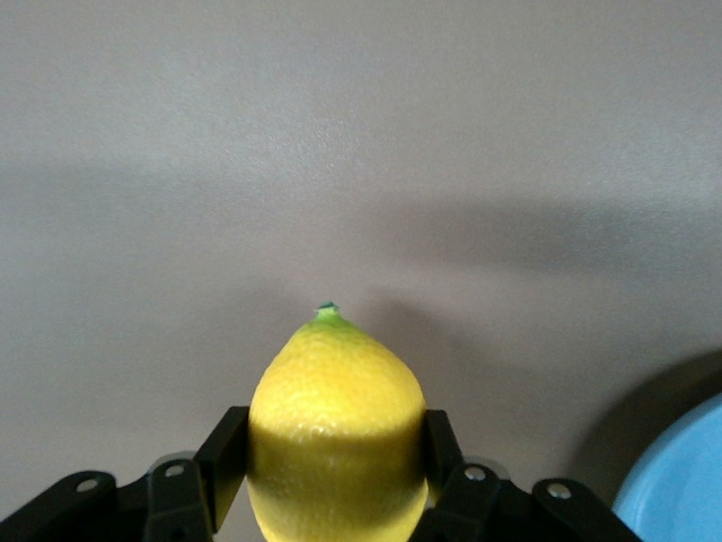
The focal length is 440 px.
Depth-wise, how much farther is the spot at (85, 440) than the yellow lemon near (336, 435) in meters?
about 0.108 meters
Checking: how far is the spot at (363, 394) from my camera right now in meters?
about 0.144 meters
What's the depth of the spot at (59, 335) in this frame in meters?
about 0.233 meters
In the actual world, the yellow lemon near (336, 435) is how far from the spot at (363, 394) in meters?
about 0.016 meters
